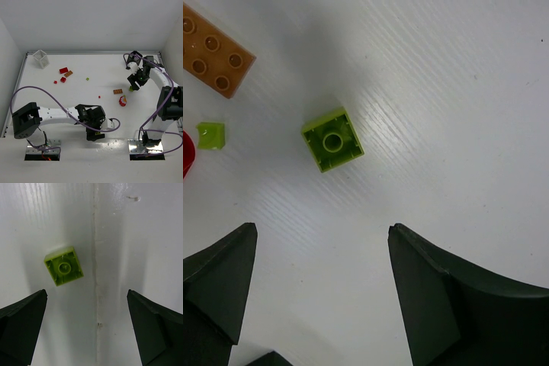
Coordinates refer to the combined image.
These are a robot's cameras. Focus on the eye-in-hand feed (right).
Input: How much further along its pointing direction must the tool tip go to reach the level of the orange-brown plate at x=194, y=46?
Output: 10.0 centimetres
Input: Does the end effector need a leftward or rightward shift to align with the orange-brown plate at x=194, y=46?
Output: left
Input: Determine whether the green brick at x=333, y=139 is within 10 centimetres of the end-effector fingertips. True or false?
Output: true
